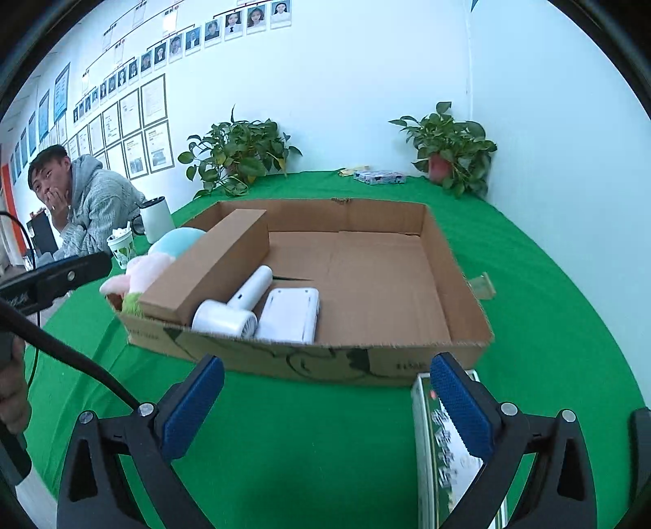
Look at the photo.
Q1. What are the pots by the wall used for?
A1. They are used for growing plants.

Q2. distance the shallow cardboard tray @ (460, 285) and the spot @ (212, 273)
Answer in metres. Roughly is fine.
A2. 0.28

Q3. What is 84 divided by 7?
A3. 84 divided by 7 is 12.

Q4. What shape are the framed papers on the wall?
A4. They are rectangular.

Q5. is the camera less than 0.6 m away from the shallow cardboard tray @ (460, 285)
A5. yes

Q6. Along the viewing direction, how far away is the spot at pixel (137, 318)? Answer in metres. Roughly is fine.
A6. 0.21

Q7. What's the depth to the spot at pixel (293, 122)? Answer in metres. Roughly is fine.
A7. 1.03

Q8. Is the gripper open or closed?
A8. Wide open

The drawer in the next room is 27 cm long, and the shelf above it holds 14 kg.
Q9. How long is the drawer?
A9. The drawer is 27 cm long.

